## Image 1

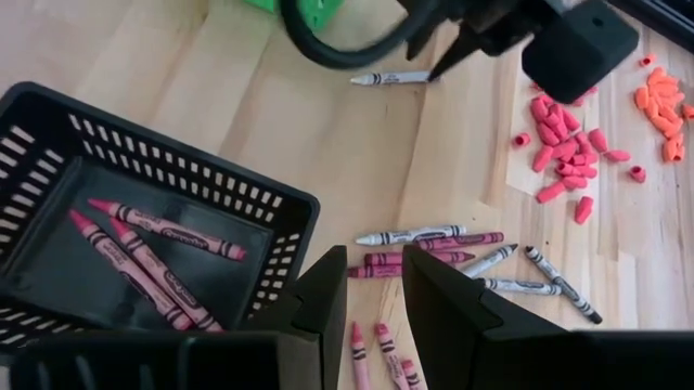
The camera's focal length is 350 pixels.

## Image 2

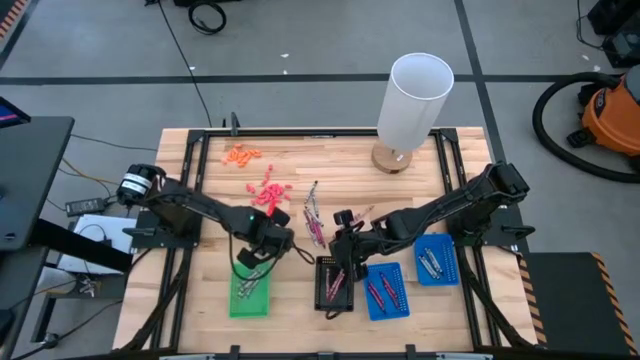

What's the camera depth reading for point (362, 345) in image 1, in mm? 230 mm
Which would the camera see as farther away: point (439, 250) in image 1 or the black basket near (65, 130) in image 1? point (439, 250) in image 1
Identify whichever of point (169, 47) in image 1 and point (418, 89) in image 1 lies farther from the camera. point (418, 89) in image 1
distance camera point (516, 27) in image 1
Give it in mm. 200 mm
